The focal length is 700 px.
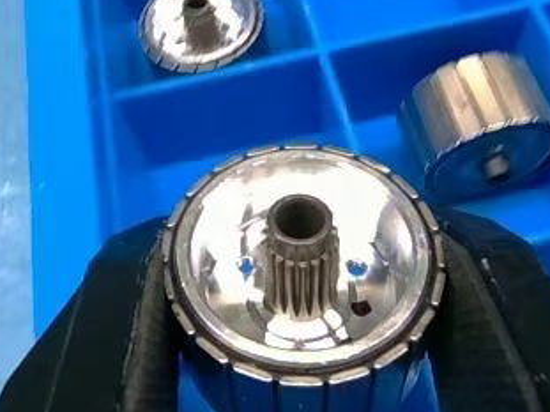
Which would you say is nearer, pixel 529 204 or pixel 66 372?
pixel 66 372

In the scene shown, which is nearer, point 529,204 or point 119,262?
point 119,262

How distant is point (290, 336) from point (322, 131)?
0.094 m

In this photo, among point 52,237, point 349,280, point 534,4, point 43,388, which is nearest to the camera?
point 43,388

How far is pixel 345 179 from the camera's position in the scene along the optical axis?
0.324 feet

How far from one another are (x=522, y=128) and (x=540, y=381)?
0.305 feet

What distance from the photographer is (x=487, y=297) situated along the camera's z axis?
0.079 m

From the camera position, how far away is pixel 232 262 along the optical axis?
94mm

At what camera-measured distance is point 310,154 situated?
102mm

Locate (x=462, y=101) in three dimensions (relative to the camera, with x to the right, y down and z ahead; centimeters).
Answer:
(4.1, -2.3, 15.4)

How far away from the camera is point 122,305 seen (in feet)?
0.258

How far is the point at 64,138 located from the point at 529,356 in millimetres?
92

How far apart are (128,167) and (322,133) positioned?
0.051 m

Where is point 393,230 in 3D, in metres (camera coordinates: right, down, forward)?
(0.016, 0.003, 0.094)

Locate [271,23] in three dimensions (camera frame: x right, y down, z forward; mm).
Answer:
(-1, -53, 199)

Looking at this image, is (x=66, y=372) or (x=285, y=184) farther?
(x=285, y=184)

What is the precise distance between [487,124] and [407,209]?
0.211 ft

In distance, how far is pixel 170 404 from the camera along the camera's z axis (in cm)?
8.9

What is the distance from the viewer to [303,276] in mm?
87

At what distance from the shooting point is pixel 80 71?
0.452ft

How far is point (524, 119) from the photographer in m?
0.149

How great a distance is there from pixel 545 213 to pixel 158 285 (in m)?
0.113

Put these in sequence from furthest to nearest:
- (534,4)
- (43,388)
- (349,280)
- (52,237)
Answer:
(534,4)
(52,237)
(349,280)
(43,388)
